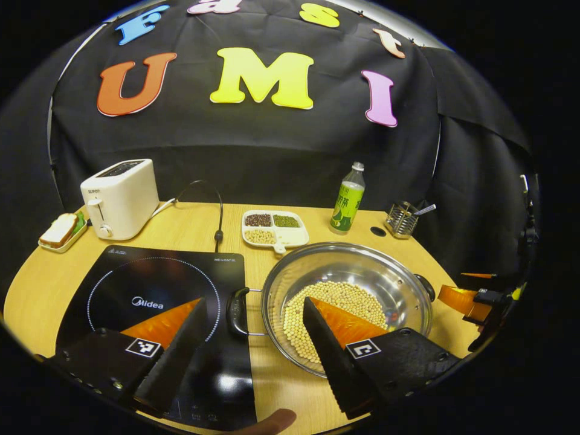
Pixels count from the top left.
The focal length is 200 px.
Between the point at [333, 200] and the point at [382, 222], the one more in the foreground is the point at [382, 222].
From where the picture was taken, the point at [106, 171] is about 28.0 cm away.
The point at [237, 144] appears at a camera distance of 55.0 cm.
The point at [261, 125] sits 54.6 cm from the camera.
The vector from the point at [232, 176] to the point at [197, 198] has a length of 14.2 cm.
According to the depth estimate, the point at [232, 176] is 59.1 cm from the camera.
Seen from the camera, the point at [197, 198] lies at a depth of 57.7 cm.
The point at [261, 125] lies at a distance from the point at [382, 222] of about 52.7 cm.
